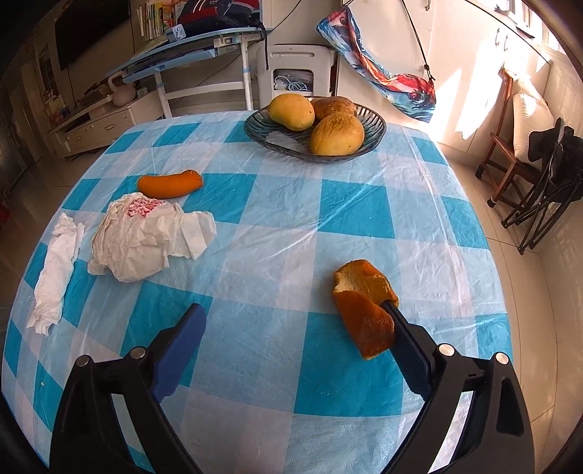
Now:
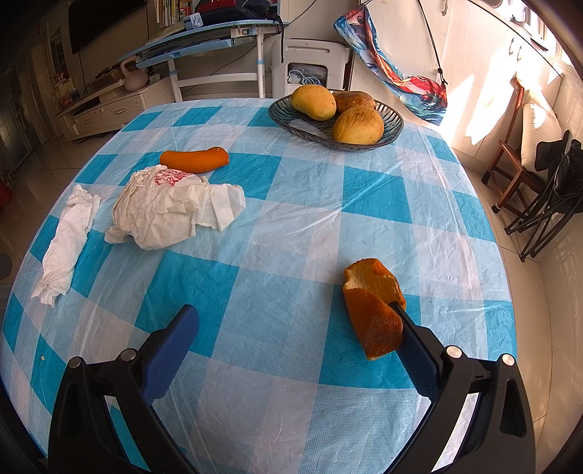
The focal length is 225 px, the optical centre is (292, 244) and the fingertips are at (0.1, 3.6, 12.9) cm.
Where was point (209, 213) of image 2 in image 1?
[181, 242]
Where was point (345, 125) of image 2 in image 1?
[322, 135]
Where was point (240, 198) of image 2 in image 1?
[210, 226]
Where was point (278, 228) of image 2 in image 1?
[250, 254]
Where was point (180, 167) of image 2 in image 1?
[155, 193]
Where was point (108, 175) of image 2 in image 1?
[92, 201]
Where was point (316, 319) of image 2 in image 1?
[290, 348]
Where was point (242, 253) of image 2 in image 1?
[215, 283]
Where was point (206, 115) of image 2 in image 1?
[185, 133]
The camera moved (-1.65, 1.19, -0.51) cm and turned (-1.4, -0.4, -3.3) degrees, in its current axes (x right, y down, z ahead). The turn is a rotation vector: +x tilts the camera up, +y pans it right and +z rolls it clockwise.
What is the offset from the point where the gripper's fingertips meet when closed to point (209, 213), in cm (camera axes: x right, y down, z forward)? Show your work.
In image 1: (181, 242)
Lens distortion: too large to triangulate
Depth by eye ≈ 13.7 cm
Right of the camera ≈ -5.3 cm
Down from the camera ≈ -2.0 cm
From the fingertips = (right, down, depth) - fingertips = (-5.3, -2.0, 13.7) - (0.1, 3.6, 12.9) = (-5.4, -5.6, 0.8) cm
Would the fingertips close on that exact spot? no
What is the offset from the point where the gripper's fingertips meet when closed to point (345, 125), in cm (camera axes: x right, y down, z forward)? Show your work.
In image 1: (322, 135)
Lens distortion: too large to triangulate
Depth by eye ≈ 18.6 cm
Right of the camera ≈ 5.0 cm
Down from the camera ≈ -11.3 cm
From the fingertips = (right, down, depth) - fingertips = (5.0, -11.3, 18.6) - (0.1, 3.6, 12.9) = (4.9, -14.9, 5.7) cm
Would the fingertips close on that exact spot? no
